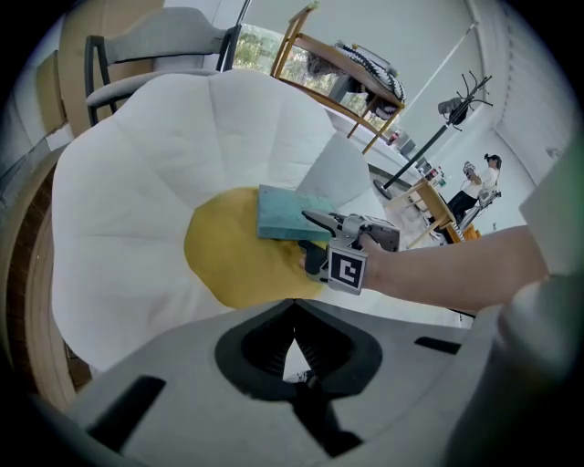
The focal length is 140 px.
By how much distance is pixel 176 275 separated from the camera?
188mm

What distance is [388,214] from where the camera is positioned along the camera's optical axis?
1186 mm

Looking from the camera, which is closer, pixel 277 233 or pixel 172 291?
pixel 172 291

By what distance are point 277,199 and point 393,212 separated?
4.835ft

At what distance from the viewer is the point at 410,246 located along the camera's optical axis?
41.31 inches

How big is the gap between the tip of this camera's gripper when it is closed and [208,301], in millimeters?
179

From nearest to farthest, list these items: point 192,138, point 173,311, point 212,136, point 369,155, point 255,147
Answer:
point 173,311 < point 192,138 < point 212,136 < point 255,147 < point 369,155

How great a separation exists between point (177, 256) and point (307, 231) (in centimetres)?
27.2

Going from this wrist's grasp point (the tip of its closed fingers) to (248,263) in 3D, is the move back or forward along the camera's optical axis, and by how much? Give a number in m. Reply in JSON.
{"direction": "forward", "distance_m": 0.148}

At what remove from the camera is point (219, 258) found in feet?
0.780

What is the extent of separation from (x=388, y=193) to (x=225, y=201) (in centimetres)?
172.9

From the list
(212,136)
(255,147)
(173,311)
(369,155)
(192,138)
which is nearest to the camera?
(173,311)

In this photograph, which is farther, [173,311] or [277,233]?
[277,233]

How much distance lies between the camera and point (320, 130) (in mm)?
436

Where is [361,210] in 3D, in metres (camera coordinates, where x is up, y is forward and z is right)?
(0.093, 0.489, 0.270)

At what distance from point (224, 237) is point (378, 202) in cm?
58.1

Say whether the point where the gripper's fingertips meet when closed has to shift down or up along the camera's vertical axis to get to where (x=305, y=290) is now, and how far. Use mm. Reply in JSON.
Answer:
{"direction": "down", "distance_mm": 68}

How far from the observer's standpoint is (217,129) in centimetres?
29.4

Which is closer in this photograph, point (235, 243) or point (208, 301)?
point (208, 301)

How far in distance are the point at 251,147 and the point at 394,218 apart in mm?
1459

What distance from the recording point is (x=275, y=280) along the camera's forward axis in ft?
0.860

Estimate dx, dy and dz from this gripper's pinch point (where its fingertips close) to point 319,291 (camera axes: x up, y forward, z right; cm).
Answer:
(-8.3, 20.0, 6.0)

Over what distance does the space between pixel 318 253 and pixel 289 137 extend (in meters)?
0.391

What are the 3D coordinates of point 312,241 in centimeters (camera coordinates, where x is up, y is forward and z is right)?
(-1.7, 34.2, 5.4)

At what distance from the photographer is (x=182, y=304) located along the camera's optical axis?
0.174 meters

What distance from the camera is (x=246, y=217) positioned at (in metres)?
0.316

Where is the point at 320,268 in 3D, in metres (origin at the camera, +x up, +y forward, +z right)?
(-0.062, 0.242, 0.054)
